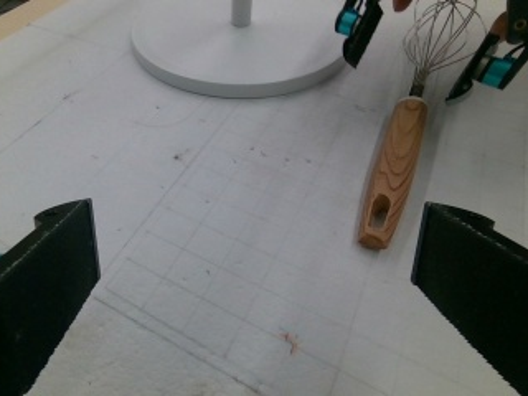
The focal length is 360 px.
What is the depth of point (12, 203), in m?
0.227
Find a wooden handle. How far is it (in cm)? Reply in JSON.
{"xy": [395, 165], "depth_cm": 21.5}
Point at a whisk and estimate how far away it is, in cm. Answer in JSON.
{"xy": [439, 32], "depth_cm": 35.3}
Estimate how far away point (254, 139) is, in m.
0.260
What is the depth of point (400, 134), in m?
0.230
